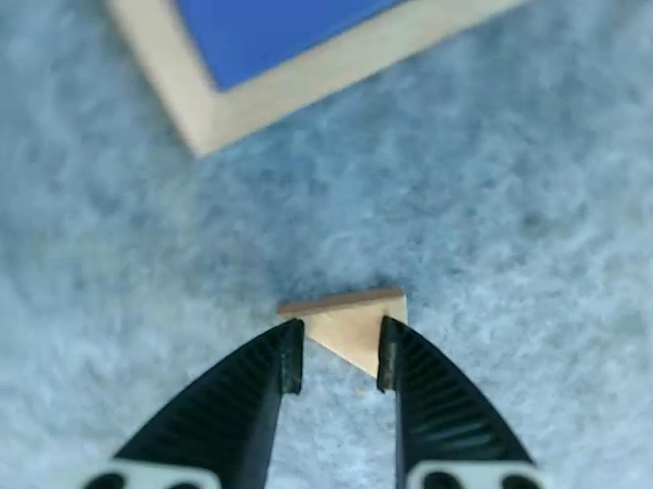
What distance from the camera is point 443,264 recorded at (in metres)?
0.108

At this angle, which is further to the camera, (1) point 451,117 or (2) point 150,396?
(2) point 150,396

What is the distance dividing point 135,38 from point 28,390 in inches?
3.52

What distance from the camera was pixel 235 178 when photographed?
96mm

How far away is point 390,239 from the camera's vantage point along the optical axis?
10.4cm

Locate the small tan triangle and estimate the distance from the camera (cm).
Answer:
(346, 323), 11.2 cm

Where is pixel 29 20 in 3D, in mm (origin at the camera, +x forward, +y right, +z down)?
(82, -56, -40)

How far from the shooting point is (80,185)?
0.311 feet

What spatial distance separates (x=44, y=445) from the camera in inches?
4.80

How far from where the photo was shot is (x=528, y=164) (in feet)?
0.323

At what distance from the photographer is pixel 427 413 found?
90mm

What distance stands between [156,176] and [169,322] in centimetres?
3.6

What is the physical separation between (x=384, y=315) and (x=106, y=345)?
2.63 inches

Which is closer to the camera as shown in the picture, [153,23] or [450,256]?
[153,23]

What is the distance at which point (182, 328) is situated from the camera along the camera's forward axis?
4.34 inches

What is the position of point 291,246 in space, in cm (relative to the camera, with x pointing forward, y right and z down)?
(10.3, -1.1, 0.0)

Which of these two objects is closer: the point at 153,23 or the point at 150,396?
the point at 153,23

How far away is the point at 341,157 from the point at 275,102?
0.057ft
